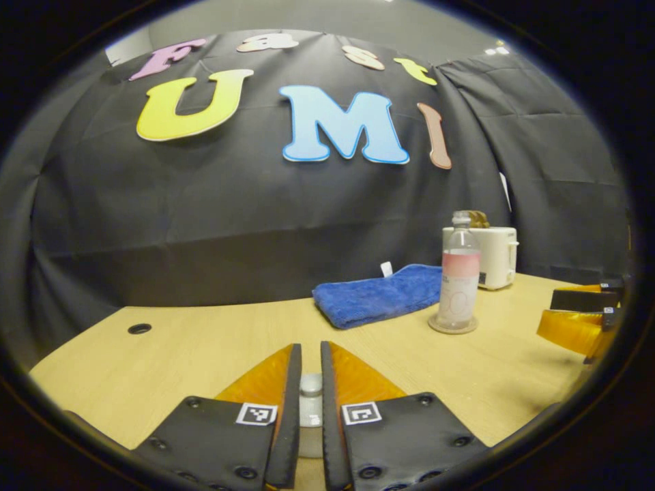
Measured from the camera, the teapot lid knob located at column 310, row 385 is 3.4 in away.
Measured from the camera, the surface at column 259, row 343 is 12.2 in away.
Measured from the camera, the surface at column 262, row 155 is 18.8 in away.
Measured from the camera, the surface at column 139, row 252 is 15.4 in away.
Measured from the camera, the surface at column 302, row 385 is 3.4 in away.
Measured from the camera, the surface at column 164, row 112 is 14.4 in away.
